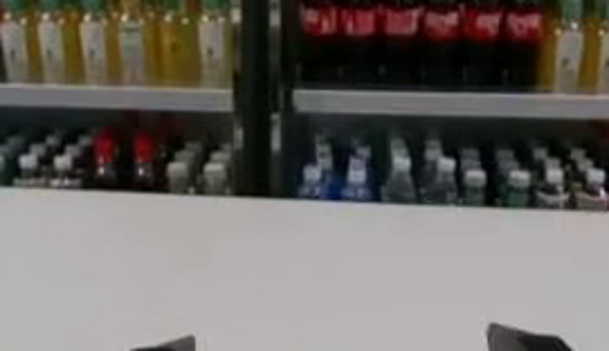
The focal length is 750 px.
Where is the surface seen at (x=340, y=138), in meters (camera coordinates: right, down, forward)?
(0.077, -0.077, 1.566)

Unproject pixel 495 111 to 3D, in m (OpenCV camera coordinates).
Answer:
(0.336, -0.111, 1.300)

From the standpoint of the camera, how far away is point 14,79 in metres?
1.38

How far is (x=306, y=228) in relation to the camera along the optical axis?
22.60 inches

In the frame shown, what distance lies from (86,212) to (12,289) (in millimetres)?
123

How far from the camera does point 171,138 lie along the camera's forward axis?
59.26 inches

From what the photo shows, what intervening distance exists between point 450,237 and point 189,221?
20.2cm

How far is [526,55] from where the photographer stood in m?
1.31

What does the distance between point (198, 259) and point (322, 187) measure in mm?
865

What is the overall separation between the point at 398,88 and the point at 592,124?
1.559 ft

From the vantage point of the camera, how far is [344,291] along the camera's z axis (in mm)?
483

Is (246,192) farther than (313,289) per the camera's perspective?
Yes

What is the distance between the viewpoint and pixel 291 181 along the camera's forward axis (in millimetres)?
1343

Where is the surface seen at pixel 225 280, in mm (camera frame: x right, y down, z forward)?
(-52, 70, 499)

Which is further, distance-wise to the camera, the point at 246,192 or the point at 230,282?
the point at 246,192

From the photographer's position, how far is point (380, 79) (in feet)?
4.38

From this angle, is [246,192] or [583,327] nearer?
[583,327]

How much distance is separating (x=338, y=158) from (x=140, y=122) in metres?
0.42

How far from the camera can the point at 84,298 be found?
477 millimetres

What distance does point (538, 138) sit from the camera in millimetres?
1548

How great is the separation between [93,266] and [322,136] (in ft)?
3.46
